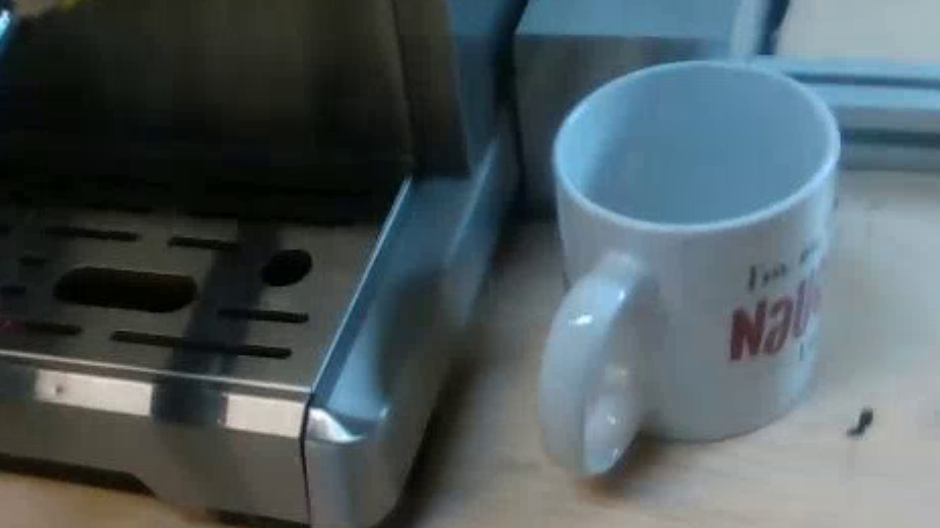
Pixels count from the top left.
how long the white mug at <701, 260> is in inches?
Approximately 4.7 in.
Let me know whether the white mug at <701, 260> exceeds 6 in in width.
No
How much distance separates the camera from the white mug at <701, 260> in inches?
13.8 in, roughly.
